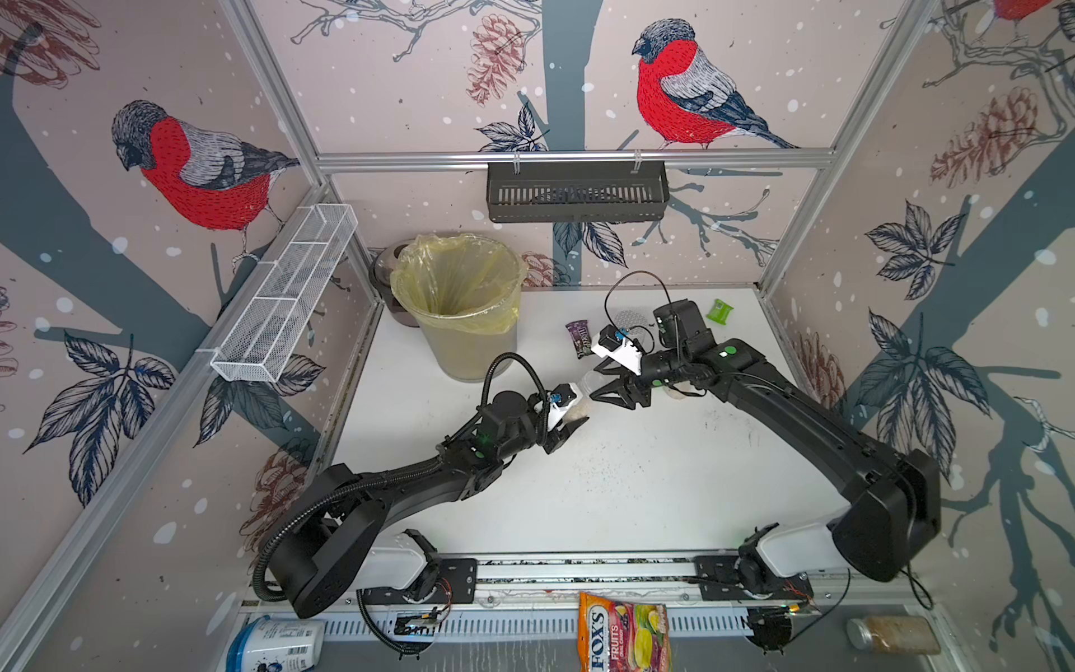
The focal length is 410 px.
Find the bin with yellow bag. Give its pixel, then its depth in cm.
(462, 293), 105.1 cm
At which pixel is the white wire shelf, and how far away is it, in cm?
(254, 349), 71.0 cm
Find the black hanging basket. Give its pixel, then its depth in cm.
(524, 192), 108.7 cm
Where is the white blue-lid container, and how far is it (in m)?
(268, 644), 0.638 m
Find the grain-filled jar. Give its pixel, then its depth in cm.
(887, 634), 65.6 cm
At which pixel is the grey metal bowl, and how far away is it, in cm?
(383, 259), 109.7 cm
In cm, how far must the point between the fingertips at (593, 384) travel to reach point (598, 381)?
2.5
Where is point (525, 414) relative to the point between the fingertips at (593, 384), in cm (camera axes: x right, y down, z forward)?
-12.0, 3.3, -10.2
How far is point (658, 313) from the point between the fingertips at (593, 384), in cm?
19.3
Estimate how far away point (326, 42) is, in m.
0.788
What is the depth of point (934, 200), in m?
0.674
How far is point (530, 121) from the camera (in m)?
0.919
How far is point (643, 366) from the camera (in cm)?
67.7
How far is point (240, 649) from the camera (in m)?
0.612
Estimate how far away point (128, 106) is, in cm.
56.1
